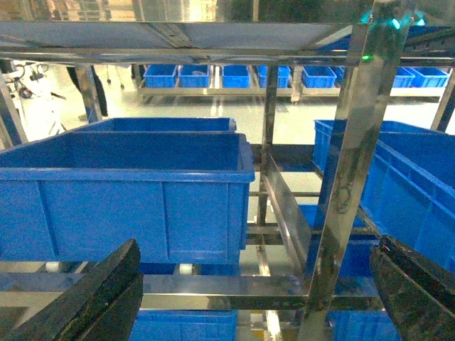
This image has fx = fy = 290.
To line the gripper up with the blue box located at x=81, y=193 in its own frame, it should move 238 mm to the left and 171 mm down.
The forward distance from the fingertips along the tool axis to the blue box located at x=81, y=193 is 287 mm.
